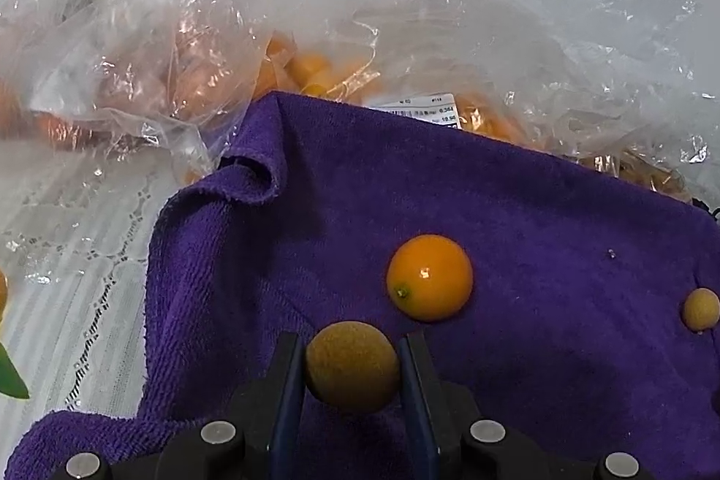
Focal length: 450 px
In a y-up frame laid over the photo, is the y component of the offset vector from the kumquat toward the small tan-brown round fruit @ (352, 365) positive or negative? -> negative
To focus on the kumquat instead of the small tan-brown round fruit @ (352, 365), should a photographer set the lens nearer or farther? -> farther
